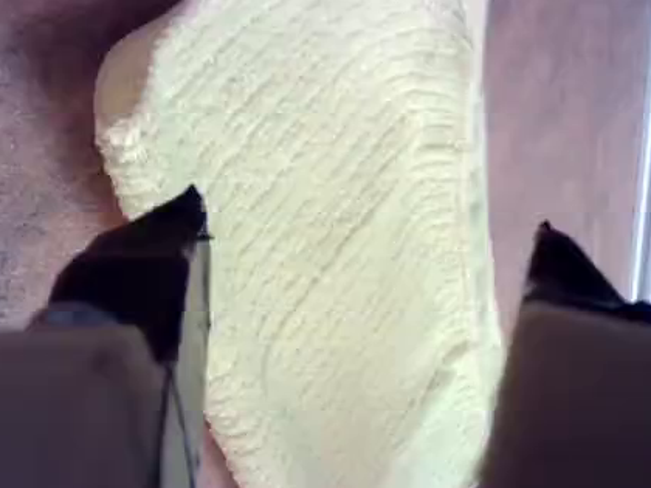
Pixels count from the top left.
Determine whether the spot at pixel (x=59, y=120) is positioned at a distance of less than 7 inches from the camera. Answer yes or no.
yes
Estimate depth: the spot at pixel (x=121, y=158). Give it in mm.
Somewhere near 138 millimeters.
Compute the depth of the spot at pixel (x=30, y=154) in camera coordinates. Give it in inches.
5.4 inches.
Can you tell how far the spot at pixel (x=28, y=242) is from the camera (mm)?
141 millimeters.
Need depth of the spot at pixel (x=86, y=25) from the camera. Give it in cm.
About 13.9 centimeters.
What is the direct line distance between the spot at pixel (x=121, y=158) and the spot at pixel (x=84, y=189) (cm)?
It's about 1.6 centimeters.
